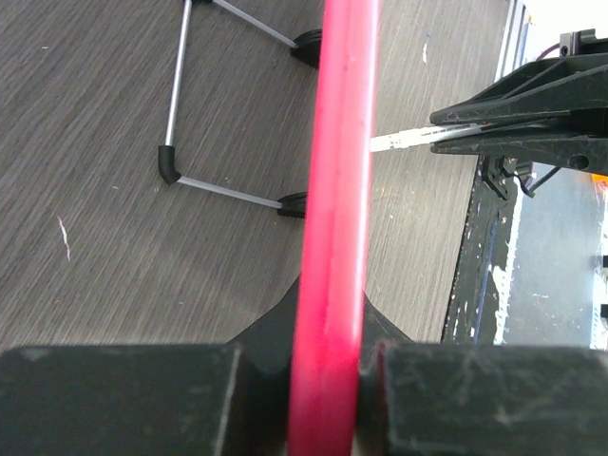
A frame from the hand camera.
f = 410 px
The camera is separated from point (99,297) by 25.3 cm.
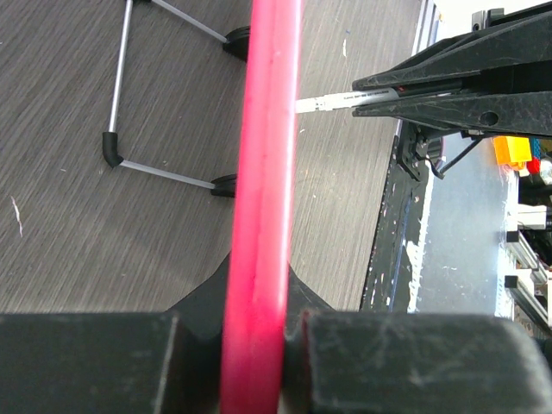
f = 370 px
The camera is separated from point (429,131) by 61.8 cm.
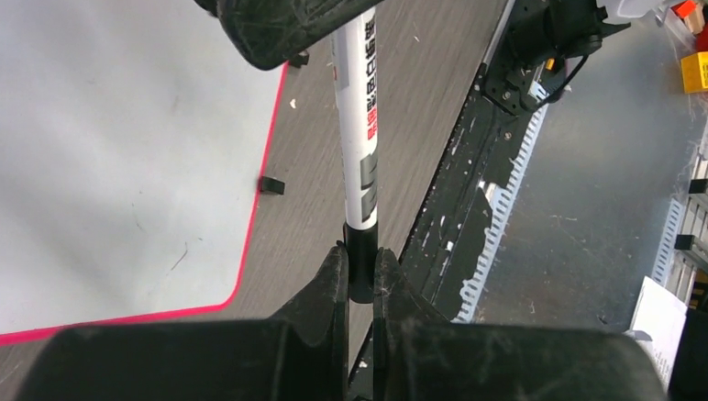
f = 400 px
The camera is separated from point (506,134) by 54.3 cm.
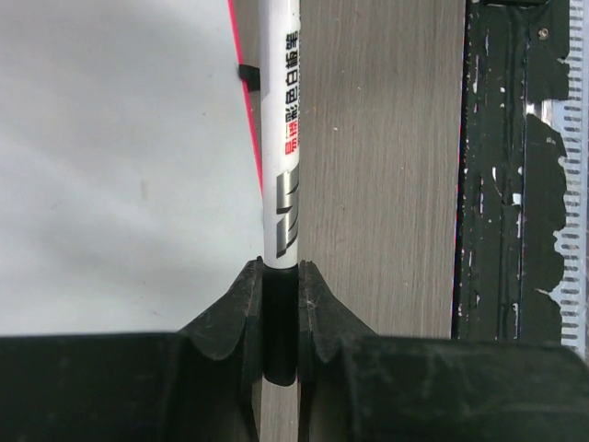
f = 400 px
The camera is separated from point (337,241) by 39.5 cm.
